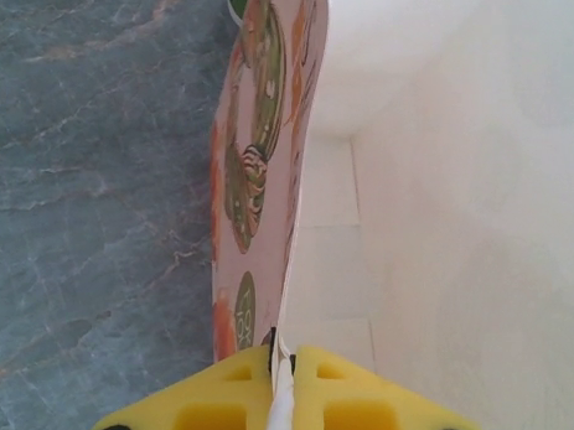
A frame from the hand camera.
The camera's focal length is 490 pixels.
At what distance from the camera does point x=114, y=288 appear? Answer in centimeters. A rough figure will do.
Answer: 31 centimeters
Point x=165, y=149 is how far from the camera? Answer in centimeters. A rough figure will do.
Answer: 34 centimeters
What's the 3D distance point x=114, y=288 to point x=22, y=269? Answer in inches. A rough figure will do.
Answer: 2 inches
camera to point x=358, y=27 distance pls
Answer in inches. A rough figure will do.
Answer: 9 inches
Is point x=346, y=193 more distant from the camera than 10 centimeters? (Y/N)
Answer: Y
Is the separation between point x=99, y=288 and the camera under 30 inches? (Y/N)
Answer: Y
